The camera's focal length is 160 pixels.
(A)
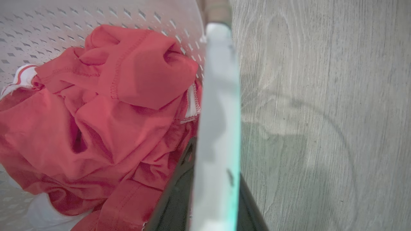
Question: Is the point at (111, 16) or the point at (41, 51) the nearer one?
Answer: the point at (111, 16)

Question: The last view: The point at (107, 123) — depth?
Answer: 13.9 cm

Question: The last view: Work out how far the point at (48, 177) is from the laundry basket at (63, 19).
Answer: 16.4 cm

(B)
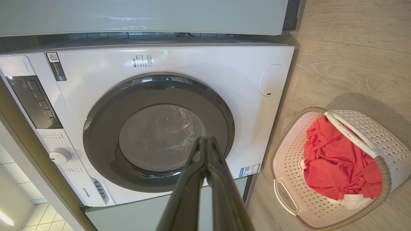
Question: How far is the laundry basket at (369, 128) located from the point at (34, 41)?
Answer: 78.8 cm

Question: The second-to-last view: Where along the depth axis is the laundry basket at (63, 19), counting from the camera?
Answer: 14.0 cm

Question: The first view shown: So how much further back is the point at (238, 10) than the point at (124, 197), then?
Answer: 6.2 cm

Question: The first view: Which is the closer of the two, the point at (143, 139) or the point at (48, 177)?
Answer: the point at (143, 139)

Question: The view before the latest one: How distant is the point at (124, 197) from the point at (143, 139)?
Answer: 6.1 cm

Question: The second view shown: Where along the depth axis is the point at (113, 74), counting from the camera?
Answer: 40.9 cm

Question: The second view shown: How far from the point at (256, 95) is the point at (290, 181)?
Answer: 30.3 cm

